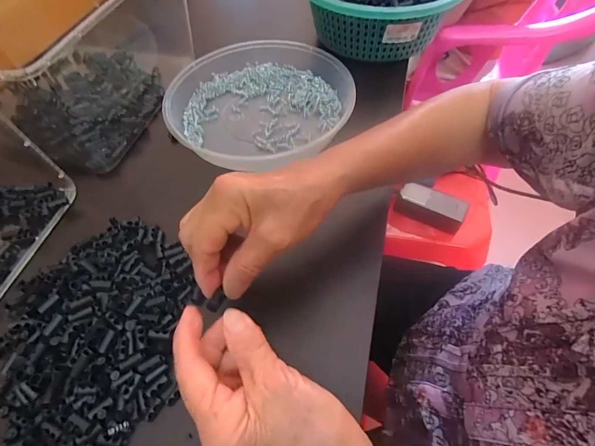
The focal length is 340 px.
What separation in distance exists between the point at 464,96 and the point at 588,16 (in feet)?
2.333

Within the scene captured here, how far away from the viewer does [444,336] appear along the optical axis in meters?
0.339

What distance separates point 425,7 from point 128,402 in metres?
0.524

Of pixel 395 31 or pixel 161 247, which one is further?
pixel 395 31

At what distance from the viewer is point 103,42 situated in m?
0.580

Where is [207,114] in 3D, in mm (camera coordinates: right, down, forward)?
(-121, -145, 458)

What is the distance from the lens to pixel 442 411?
0.297 metres

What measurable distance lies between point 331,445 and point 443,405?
16.8 centimetres

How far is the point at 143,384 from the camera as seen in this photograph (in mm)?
267

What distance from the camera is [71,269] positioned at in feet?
1.051

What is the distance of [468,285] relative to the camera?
40.0 centimetres

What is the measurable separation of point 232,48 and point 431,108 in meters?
0.321

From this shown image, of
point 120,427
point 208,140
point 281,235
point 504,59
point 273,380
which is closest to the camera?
point 273,380

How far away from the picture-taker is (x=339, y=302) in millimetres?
405

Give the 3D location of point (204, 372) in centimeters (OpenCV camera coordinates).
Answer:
(-5.4, 8.6, 19.7)

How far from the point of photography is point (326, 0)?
444mm

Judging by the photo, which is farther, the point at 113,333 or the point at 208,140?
the point at 208,140

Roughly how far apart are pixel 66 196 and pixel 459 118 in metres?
0.411

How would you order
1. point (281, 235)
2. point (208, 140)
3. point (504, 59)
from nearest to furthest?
point (281, 235) < point (208, 140) < point (504, 59)

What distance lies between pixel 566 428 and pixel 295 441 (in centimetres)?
15.4

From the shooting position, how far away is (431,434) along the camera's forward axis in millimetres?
289

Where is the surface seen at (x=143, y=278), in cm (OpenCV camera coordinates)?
(-14.6, 5.2, 32.2)
